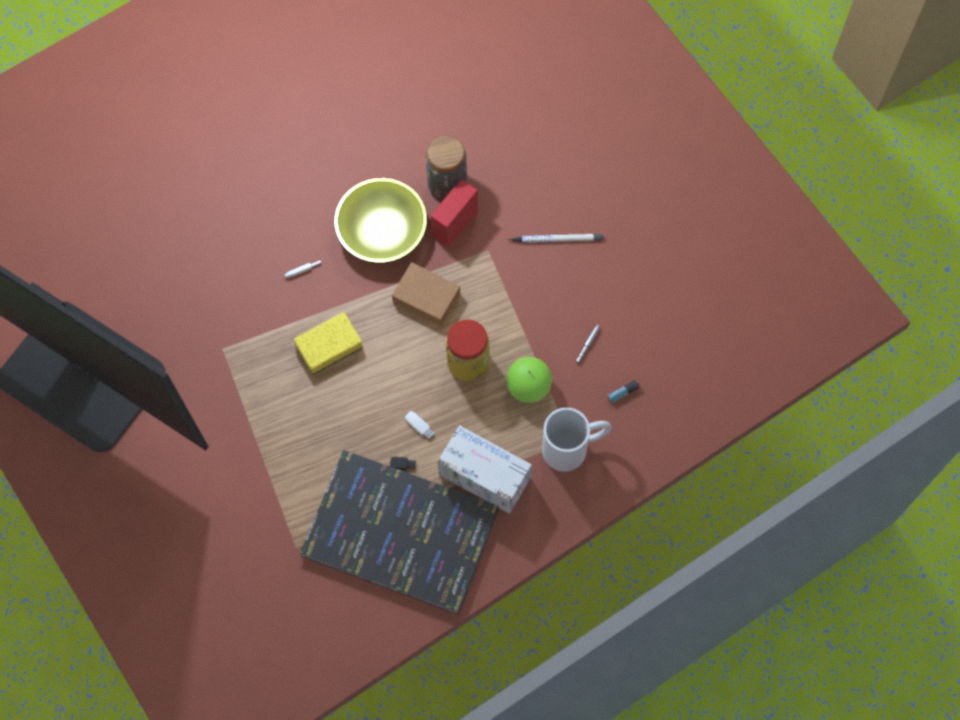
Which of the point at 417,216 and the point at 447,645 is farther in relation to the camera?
the point at 447,645

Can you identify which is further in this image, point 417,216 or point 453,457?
point 417,216

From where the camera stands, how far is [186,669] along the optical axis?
2367mm

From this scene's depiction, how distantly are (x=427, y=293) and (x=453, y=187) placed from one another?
6.90 inches

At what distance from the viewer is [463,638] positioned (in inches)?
119.99

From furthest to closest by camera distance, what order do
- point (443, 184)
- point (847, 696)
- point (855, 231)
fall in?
point (855, 231) > point (847, 696) > point (443, 184)

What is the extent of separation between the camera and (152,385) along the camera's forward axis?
7.158ft

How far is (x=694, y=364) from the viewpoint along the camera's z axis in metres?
2.518

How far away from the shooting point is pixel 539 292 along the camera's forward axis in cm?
256.2

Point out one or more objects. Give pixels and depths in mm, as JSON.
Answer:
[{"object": "sponge", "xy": [328, 343], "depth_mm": 2505}, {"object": "USB stick", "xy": [419, 425], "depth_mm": 2480}]

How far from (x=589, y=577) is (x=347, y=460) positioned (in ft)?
2.597

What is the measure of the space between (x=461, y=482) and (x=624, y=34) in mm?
819

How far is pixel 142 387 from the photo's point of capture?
7.360 ft

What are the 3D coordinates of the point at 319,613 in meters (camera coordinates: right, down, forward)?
(-0.234, 0.369, 2.393)

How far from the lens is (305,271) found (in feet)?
8.438

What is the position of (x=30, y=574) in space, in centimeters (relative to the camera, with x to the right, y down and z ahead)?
(-84.7, 40.4, 309.8)

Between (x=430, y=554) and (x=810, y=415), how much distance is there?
1075mm

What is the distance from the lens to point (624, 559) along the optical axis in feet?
10.156
